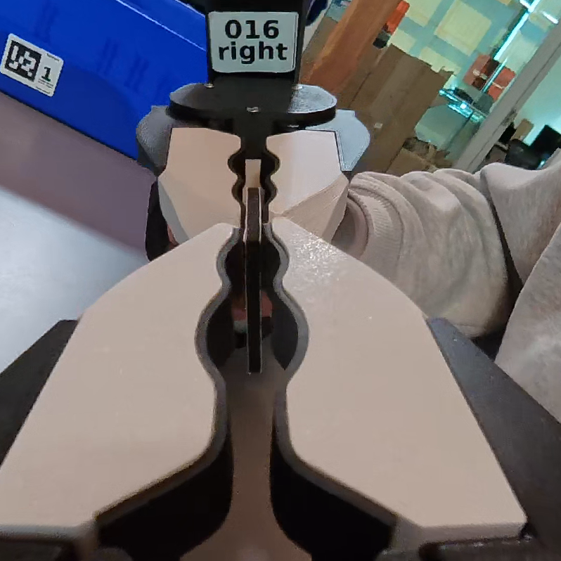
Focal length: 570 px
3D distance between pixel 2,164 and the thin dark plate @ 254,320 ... 0.258 meters
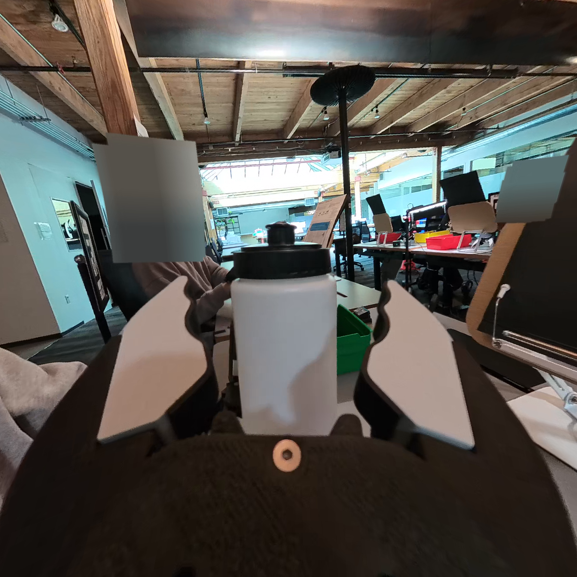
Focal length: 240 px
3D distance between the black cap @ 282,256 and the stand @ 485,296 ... 0.429 meters
